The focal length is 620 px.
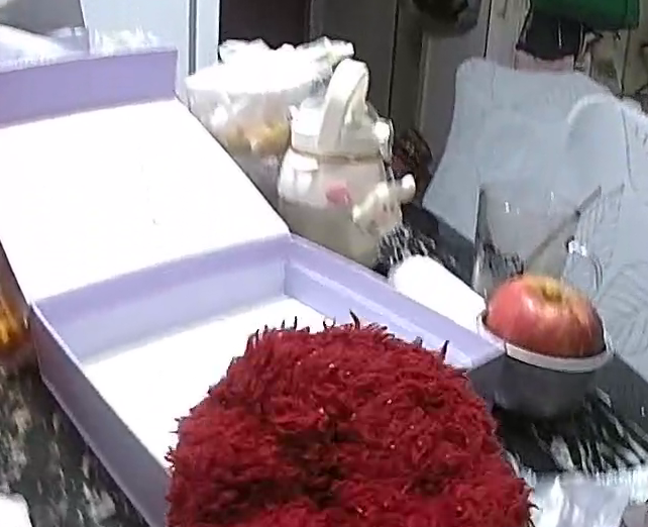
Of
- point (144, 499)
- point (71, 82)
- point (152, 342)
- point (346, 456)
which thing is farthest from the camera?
point (71, 82)

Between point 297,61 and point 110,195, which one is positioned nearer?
point 110,195

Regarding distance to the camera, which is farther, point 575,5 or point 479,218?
point 575,5

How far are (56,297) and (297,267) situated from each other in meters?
0.20

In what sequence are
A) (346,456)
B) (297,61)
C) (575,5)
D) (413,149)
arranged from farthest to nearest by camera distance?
(413,149)
(575,5)
(297,61)
(346,456)

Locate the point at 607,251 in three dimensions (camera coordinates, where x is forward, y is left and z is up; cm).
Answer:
(64.2, -31.2, 2.5)

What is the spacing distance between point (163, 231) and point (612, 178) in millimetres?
489

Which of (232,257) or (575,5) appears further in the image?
(575,5)

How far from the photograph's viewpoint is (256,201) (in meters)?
0.53

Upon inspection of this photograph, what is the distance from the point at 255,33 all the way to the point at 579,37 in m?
2.37

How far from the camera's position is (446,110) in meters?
2.50

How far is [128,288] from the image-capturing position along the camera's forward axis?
42.9 centimetres

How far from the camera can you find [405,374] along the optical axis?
0.10 m

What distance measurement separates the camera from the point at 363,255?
55.9 cm

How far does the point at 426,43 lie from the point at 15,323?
2539 mm

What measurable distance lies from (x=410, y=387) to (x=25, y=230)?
402 millimetres

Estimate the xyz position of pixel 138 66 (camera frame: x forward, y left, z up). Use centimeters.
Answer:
(57.4, 17.7, 20.1)

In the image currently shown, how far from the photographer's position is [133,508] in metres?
0.30

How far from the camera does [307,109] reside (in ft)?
1.75

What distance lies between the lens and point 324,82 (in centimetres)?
65.4

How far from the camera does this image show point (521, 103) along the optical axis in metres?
1.04

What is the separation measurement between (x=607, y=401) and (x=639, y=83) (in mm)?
2282

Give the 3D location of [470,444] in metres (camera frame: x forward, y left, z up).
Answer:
(0.095, -0.024, -0.028)
